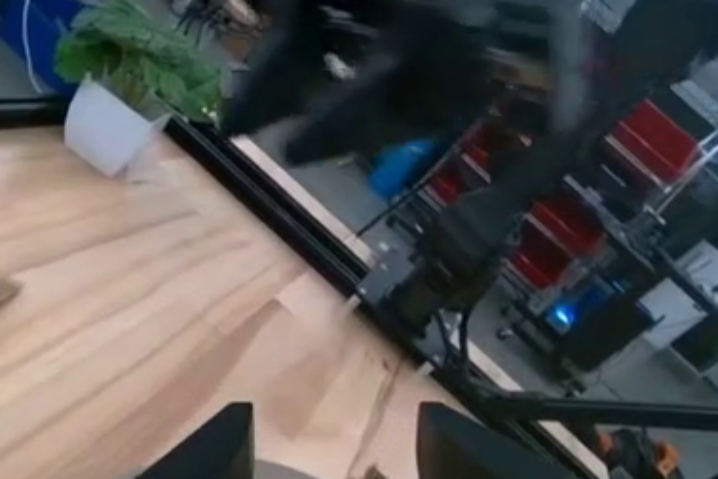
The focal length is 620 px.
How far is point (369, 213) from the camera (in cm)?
378.2
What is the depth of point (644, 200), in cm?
381.2
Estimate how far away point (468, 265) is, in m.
0.62
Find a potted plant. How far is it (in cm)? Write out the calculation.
Location: (126, 75)
Edge pixels: (68, 110), (187, 38)
Size in the image = sqrt((187 - 68)^2 + (110 - 38)^2) = 139 px
Physical size ≈ 11.6 cm
Distance = focal length * physical size / size in the image = 620 * 11.6 / 139 = 51.7 cm
